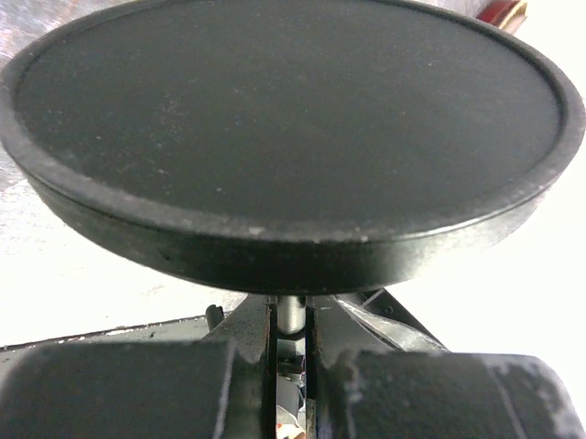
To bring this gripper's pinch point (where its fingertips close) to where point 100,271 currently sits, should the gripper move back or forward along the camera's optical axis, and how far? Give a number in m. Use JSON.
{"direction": "forward", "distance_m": 0.137}

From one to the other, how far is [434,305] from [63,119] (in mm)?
913

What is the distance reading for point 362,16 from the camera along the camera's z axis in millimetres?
127

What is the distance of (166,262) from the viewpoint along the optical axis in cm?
6.3

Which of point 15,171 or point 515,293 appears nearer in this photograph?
point 15,171

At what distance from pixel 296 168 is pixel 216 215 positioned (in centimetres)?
2.0

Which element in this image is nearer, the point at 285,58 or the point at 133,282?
the point at 285,58

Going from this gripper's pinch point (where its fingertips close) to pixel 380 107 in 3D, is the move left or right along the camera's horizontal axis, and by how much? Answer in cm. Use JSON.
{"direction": "right", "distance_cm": 2.2}

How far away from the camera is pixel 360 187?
0.07m

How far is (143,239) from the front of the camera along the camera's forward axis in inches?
2.37

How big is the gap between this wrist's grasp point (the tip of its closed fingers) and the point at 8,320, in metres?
0.23

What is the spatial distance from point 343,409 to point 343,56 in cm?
10.0

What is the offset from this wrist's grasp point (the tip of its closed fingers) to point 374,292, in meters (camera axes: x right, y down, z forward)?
(0.066, 0.041, 0.151)

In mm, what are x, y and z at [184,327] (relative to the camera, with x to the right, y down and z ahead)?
(-141, 133, 444)

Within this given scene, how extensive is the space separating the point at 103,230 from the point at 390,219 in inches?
2.00

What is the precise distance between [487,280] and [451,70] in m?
0.85

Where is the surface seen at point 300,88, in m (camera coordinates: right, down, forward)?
(0.001, -0.034, 0.093)

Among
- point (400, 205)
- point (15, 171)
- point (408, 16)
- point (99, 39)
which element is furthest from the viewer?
point (15, 171)

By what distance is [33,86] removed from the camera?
8.4cm

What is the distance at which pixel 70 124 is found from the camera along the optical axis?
0.07 meters

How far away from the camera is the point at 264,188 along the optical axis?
0.221 ft

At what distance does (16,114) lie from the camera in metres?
0.08

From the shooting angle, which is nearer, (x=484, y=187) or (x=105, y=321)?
(x=484, y=187)

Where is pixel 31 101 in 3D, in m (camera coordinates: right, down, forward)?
(-0.060, -0.027, 0.080)

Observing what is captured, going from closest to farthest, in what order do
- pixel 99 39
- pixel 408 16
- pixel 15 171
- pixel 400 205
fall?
pixel 400 205, pixel 99 39, pixel 408 16, pixel 15 171

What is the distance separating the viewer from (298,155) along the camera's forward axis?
0.07 meters
